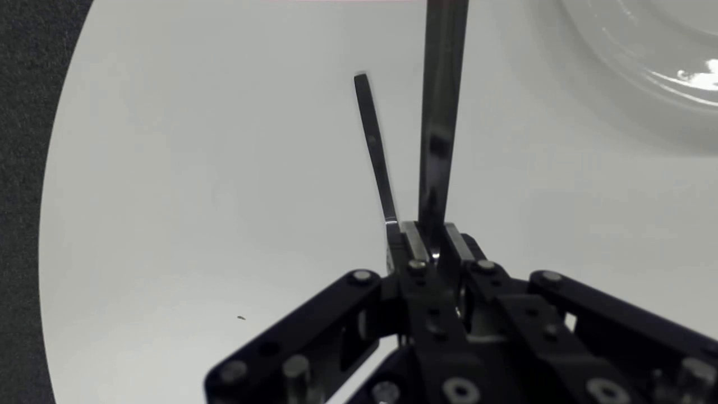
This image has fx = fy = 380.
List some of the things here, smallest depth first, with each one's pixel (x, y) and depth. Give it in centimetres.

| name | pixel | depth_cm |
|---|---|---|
| white plate | [668, 49] | 23.7 |
| white plate | [208, 173] | 32.9 |

